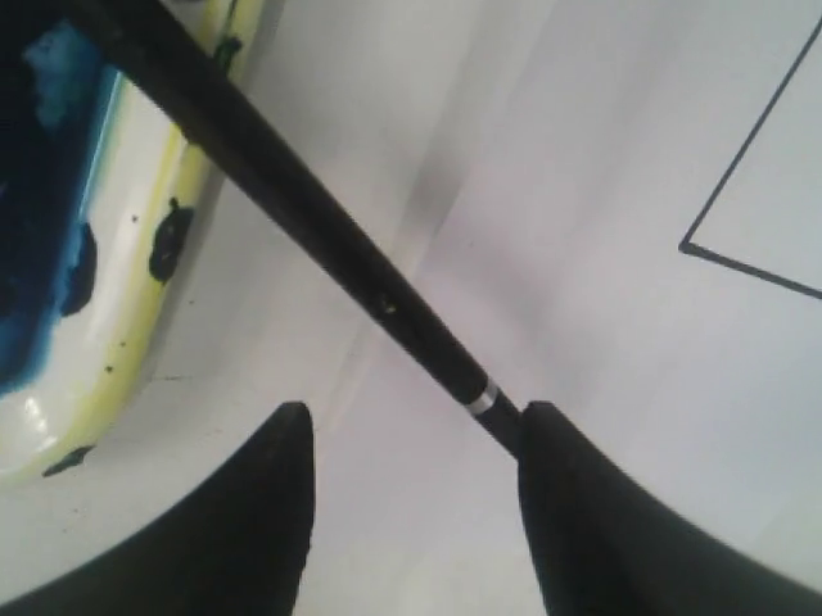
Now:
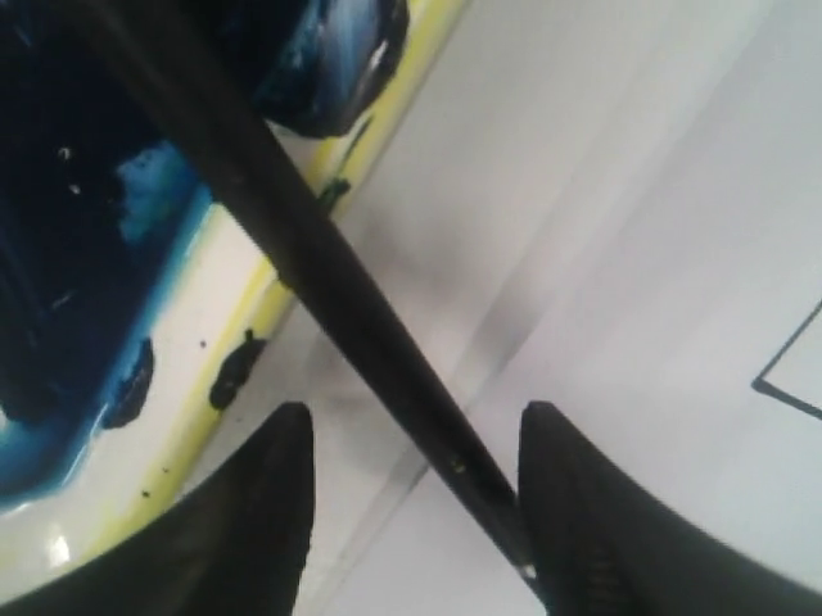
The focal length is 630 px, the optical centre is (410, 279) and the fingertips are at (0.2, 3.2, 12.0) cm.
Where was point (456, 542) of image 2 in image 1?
[428, 409]
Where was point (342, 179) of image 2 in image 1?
[232, 35]
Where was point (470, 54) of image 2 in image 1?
out of view
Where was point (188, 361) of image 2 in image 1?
[123, 238]
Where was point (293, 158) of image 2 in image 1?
[186, 24]
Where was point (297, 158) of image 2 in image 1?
[188, 21]
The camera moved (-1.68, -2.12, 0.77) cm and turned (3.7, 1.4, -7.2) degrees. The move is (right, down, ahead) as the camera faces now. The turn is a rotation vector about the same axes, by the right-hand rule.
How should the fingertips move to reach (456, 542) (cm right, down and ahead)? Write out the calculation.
In image 1: (428, 409)
Lens distortion: small
Without the rotation = (428, 409) rotated by (-3.7, -1.4, 7.2) degrees = (394, 452)
Parallax in y = 452 - 542 = -90 px
Pixels from centre = 452 - 279 = 173 px
Depth = (focal length × move down - pixels from centre × move ahead) / parallax = (630 × (-2.12) - 173 × 0.77) / (-90) = (-1335.6 - 133.21) / (-90) = -1468.81 / (-90) = 16.3 cm
Right of the camera = (x - centre x) × depth / focal length = (456 - 410) × 16.3 / 630 = 1.2 cm
Down from the camera = (y - centre y) × depth / focal length = (542 - 279) × 16.3 / 630 = 6.8 cm
Offset = (right, down, depth) - fingertips = (1.2, 6.8, 16.3) - (0.2, 3.2, 12.0) = (1.0, 3.6, 4.3) cm
If I closed now, would that point be between the fingertips? no
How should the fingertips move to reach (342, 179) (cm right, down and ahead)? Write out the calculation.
In image 1: (232, 35)
Lens distortion: small
Without the rotation = (232, 35) rotated by (-3.7, -1.4, 7.2) degrees = (249, 58)
Parallax in y = 58 - 179 = -121 px
Pixels from centre = 58 - 279 = -221 px
Depth = (focal length × move down - pixels from centre × move ahead) / parallax = (630 × (-2.12) - (-221) × 0.77) / (-121) = (-1335.6 - (-170.17)) / (-121) = -1165.43 / (-121) = 9.6 cm
Right of the camera = (x - centre x) × depth / focal length = (342 - 410) × 9.6 / 630 = -1.0 cm
Down from the camera = (y - centre y) × depth / focal length = (179 - 279) × 9.6 / 630 = -1.5 cm
Offset = (right, down, depth) - fingertips = (-1.0, -1.5, 9.6) - (0.2, 3.2, 12.0) = (-1.2, -4.7, -2.4) cm
If I closed now, would that point be between the fingertips? no
